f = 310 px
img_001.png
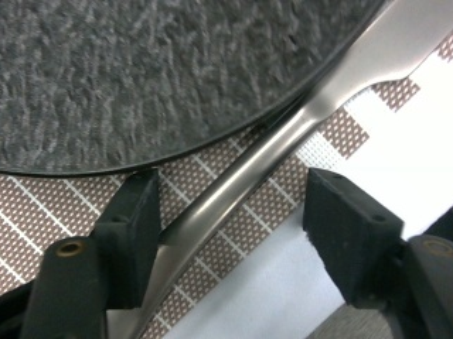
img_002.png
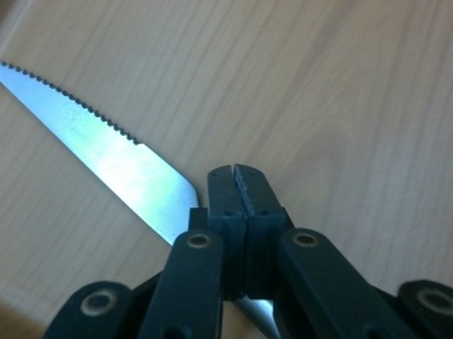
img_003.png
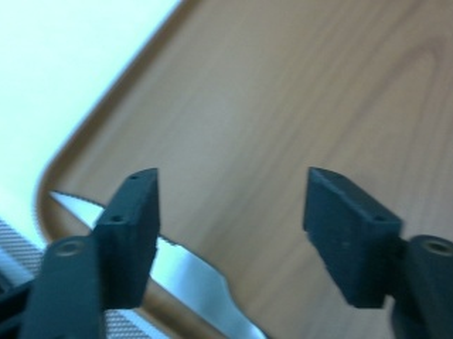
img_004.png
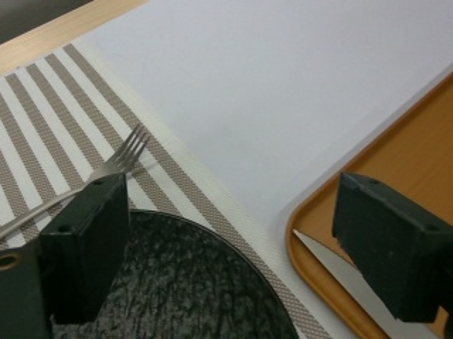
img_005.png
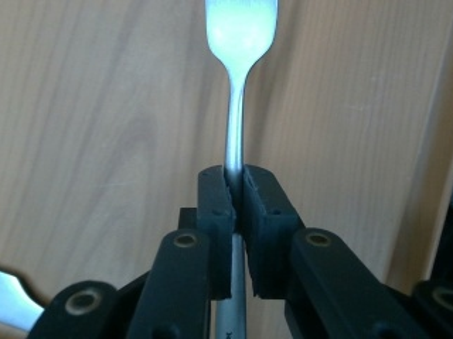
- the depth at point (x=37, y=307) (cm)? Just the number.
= 13
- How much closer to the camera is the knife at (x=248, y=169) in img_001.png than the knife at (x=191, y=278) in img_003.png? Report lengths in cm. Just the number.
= 4
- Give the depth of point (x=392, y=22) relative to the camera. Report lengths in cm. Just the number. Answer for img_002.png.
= 13
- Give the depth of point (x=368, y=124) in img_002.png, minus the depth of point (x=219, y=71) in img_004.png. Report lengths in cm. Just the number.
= -18
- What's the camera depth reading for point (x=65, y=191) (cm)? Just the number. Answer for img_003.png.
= 16
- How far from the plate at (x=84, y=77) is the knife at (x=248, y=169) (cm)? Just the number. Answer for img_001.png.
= 6
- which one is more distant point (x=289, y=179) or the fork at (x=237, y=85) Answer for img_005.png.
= point (x=289, y=179)
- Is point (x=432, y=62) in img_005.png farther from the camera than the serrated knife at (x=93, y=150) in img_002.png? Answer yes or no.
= Yes.
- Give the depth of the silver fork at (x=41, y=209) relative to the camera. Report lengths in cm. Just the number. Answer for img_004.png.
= 23
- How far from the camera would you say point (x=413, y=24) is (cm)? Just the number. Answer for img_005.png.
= 13
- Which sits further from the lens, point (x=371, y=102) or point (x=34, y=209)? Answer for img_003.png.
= point (x=371, y=102)
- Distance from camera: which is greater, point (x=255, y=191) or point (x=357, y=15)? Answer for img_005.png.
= point (x=357, y=15)
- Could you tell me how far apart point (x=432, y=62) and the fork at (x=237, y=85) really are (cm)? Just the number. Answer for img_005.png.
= 10
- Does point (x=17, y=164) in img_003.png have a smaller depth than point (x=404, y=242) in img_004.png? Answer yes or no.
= No.
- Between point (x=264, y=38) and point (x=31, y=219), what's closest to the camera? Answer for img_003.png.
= point (x=31, y=219)
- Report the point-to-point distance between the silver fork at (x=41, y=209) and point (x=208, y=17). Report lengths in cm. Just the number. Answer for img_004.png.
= 27
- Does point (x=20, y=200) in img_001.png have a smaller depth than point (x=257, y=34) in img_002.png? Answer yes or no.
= Yes.
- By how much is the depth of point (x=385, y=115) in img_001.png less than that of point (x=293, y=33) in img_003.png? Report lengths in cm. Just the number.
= 9
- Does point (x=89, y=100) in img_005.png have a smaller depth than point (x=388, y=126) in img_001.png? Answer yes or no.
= No.
